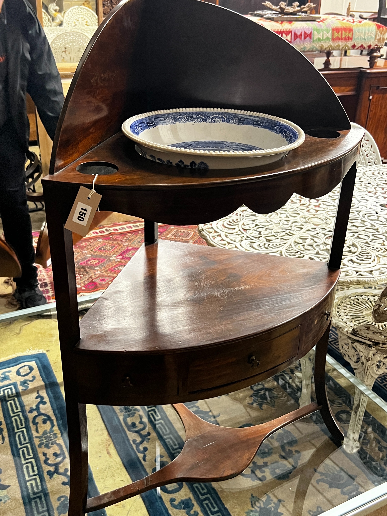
What's the physical length of the auction tag, in m?
=> Around 0.08 m
the black shoe located at (30, 297) how wide
[m]
=> Around 0.09 m
Find the true width of the auction tag. [m]
=> Around 0.04 m
